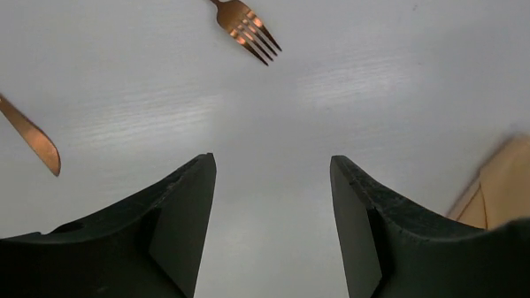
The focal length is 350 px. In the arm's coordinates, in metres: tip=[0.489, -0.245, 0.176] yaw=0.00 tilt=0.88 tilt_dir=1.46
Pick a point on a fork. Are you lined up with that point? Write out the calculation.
Fork: pixel (236, 17)
Where the gripper would land if lowered vertically: (255, 139)
Error right in the picture ≈ -0.015 m
Error up in the picture ≈ 0.102 m
Picture right, in the arm's axes = (cos(yaw), sin(yaw)) = (cos(0.00), sin(0.00)) = (1.000, 0.000)
Picture up, in the arm's axes = (-sin(yaw), cos(yaw)) = (0.000, 1.000)
Move = error right × picture right + error up × picture up = -0.015 × (1.000, 0.000) + 0.102 × (0.000, 1.000) = (-0.015, 0.102) m
Goal = tip + move = (0.489, -0.245) + (-0.015, 0.102) = (0.474, -0.143) m
Distance to move = √((-0.015)² + 0.102²) = 0.103 m
Lined up (within 0.02 m)? 0.103 ≥ 0.02, so no
